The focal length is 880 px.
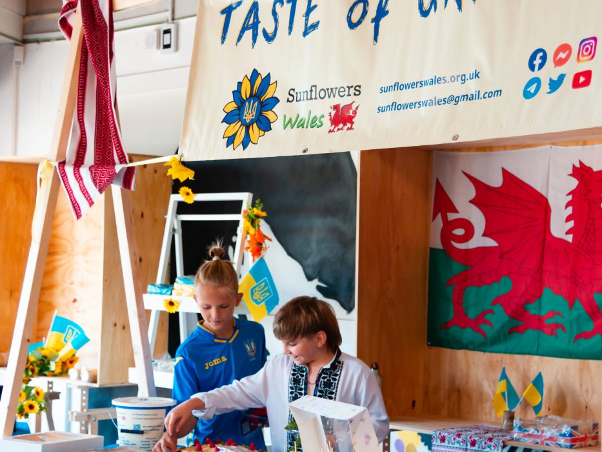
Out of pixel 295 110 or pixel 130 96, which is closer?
pixel 295 110

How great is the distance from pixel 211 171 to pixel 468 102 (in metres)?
2.59

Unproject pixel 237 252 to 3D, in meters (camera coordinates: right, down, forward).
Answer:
(-0.33, 0.14, 4.53)

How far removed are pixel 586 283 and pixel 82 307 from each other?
2912 millimetres

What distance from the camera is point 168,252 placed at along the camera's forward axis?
4861mm

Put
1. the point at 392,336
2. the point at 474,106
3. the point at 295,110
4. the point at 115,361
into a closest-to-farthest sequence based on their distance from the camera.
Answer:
the point at 474,106
the point at 295,110
the point at 392,336
the point at 115,361

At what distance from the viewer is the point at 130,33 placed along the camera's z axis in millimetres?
5298

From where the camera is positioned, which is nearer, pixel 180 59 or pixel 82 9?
pixel 82 9

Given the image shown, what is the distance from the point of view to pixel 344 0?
9.92ft

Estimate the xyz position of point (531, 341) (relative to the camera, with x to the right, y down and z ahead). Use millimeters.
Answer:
(992, 498, 3750)

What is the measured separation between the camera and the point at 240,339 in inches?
134

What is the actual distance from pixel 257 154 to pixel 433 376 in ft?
4.87

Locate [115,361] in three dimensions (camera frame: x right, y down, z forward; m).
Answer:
(-1.00, 0.73, 4.77)

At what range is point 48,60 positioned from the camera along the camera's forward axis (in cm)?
570

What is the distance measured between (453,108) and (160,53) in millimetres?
2846

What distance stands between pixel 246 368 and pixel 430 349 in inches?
41.6

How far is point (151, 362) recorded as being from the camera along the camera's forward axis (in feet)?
11.5

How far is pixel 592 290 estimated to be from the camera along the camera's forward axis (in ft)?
11.8

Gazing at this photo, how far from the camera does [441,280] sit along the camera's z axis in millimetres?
4010

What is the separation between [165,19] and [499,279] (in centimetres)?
257

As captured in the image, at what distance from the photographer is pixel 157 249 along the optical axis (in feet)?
16.5

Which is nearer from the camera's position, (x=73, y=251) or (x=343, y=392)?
(x=343, y=392)

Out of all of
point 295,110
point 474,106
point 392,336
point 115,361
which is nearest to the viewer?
point 474,106
